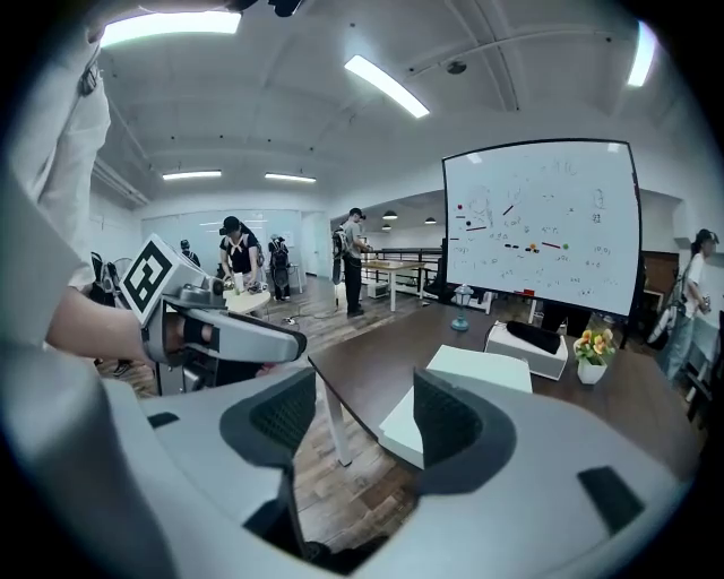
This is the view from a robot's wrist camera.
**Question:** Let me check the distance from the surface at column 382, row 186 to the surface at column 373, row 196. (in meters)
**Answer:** In the real scene, the surface at column 382, row 186 and the surface at column 373, row 196 are separated by 0.35 m, point to point.

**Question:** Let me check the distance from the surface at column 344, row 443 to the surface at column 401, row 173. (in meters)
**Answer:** In the real scene, the surface at column 344, row 443 and the surface at column 401, row 173 are separated by 4.17 m, point to point.

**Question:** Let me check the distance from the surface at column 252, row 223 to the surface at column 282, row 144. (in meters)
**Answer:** In the real scene, the surface at column 252, row 223 and the surface at column 282, row 144 are separated by 2.10 m, point to point.

